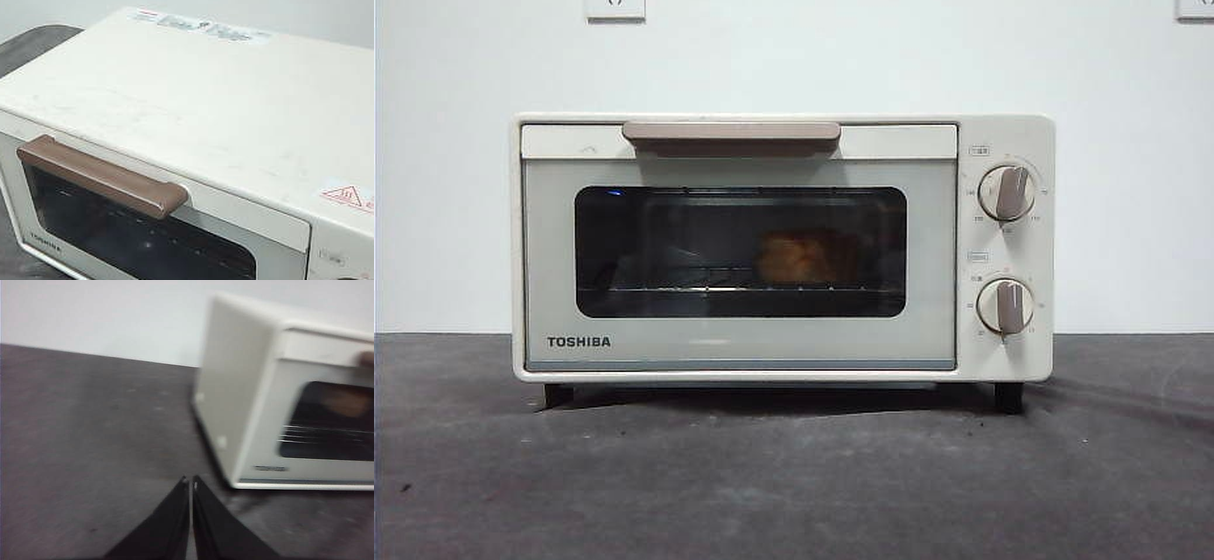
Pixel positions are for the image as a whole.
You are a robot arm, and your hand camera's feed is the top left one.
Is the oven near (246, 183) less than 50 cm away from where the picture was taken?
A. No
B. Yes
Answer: B.
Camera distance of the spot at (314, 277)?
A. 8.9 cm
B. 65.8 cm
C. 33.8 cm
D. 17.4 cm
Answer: C.
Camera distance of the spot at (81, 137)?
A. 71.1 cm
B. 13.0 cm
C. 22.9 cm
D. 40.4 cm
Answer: D.
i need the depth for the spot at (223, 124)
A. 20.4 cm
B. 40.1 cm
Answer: B.
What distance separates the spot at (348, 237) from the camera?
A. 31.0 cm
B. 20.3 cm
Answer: A.
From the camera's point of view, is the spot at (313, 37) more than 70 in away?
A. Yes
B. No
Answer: B.
